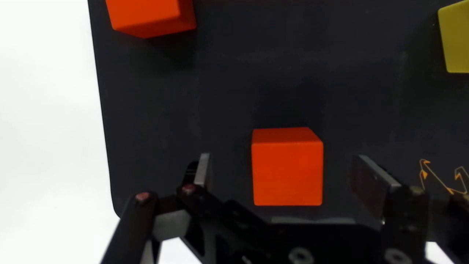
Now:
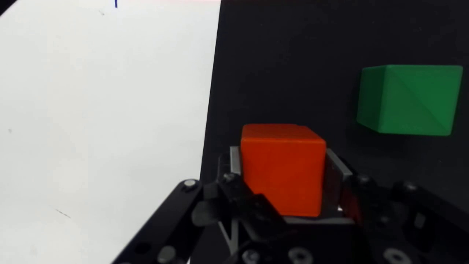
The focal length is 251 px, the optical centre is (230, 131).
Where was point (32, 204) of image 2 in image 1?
out of view
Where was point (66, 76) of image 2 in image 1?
out of view
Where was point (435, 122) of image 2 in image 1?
out of view
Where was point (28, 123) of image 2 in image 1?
out of view
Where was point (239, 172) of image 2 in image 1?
on the gripper
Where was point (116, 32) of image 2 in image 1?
out of view
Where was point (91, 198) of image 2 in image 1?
out of view
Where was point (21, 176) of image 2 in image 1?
out of view
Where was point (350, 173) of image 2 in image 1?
on the gripper
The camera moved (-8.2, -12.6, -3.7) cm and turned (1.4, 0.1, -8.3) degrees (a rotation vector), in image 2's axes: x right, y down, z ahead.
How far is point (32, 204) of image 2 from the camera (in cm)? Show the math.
Match in image 1: out of view, so can't triangulate
Depth by eye ≈ 30.9 cm
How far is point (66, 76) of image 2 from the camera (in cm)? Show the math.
Match in image 1: out of view, so can't triangulate
Depth by eye ≈ 26.9 cm
